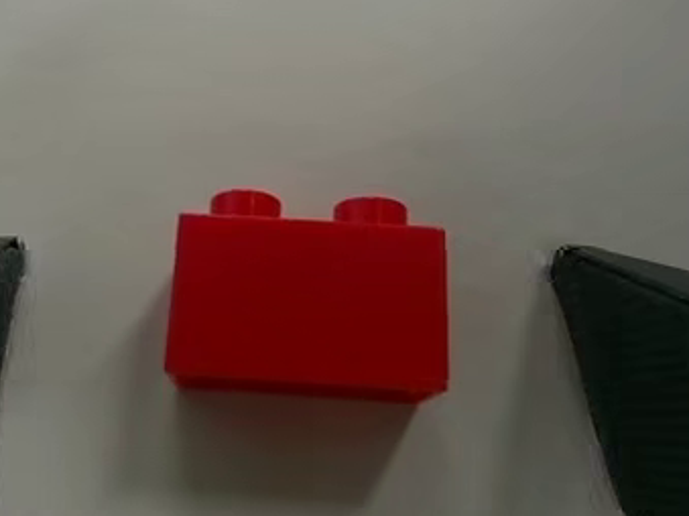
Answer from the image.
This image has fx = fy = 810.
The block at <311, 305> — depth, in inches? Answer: 3.3 inches
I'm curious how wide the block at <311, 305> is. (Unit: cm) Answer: 1.9 centimeters
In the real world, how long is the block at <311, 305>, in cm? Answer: 2.9 centimeters
